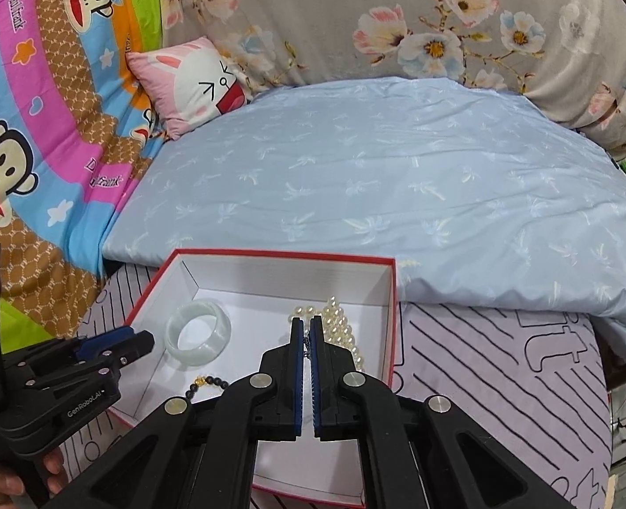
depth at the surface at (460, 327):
9 inches
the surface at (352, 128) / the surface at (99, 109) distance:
25 inches
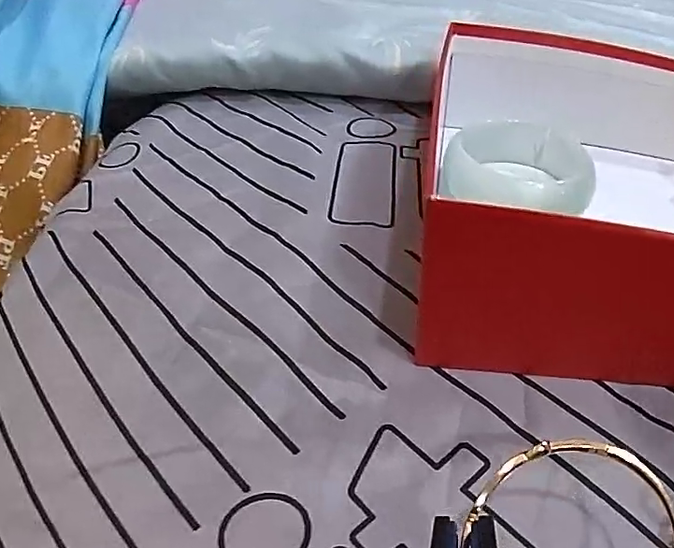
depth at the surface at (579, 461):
6 inches
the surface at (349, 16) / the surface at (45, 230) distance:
9 inches
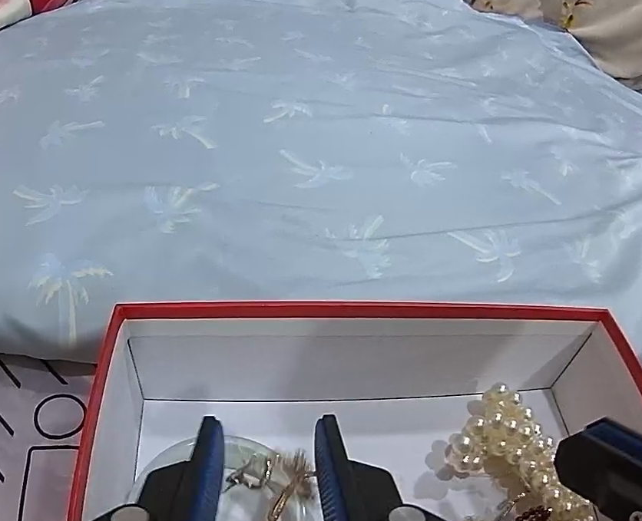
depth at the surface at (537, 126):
18 inches
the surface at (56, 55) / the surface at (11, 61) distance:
2 inches
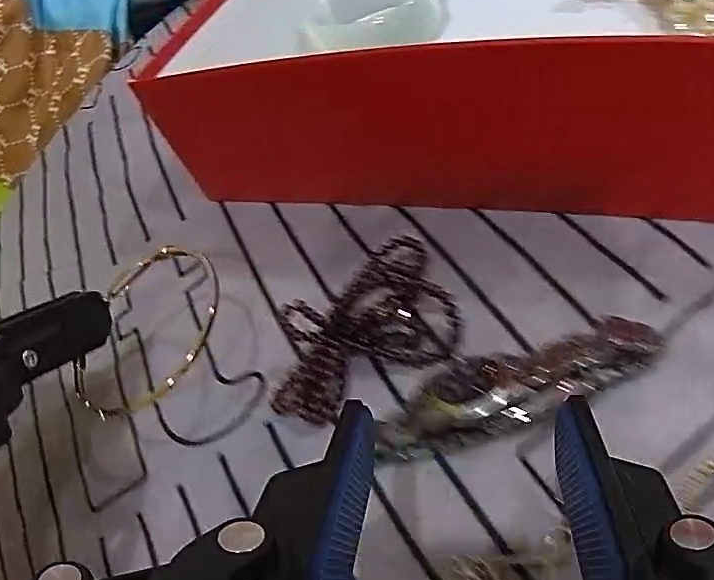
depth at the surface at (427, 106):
7 inches
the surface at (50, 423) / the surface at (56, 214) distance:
5 inches
